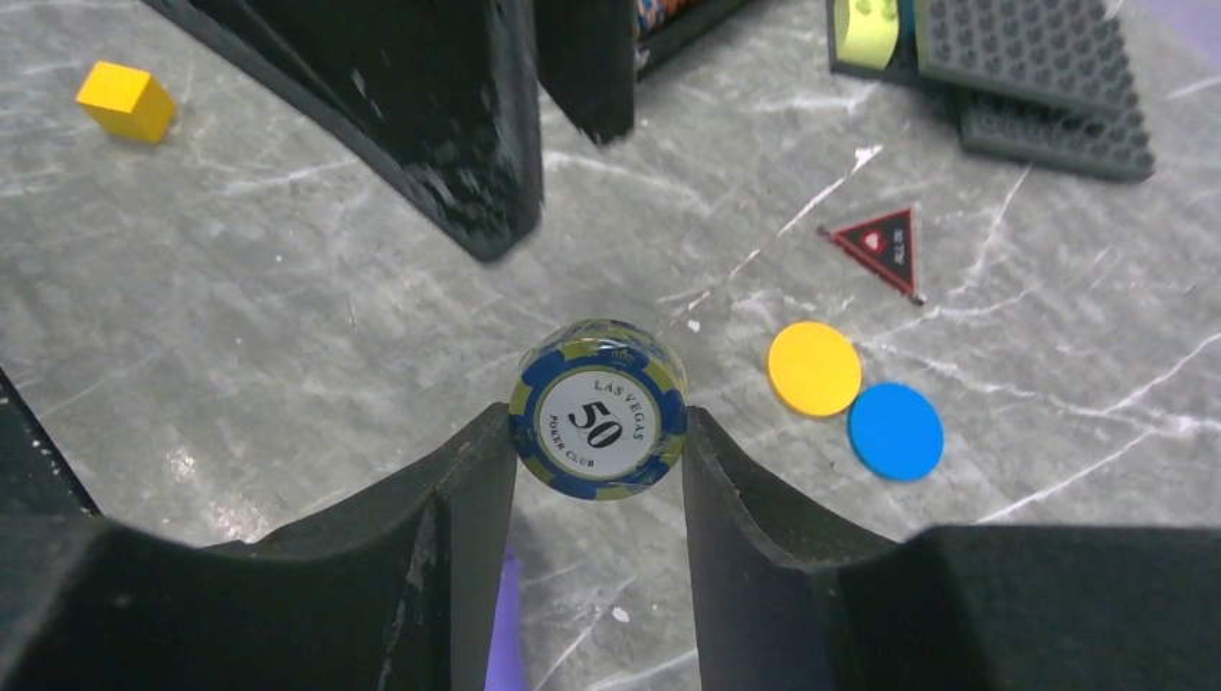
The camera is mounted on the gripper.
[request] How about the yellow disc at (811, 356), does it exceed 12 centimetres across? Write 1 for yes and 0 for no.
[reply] 0
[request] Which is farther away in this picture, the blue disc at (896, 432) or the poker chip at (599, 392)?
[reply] the blue disc
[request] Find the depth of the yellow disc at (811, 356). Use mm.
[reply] 322 millimetres
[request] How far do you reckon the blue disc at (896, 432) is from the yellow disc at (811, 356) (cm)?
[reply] 5.6 centimetres
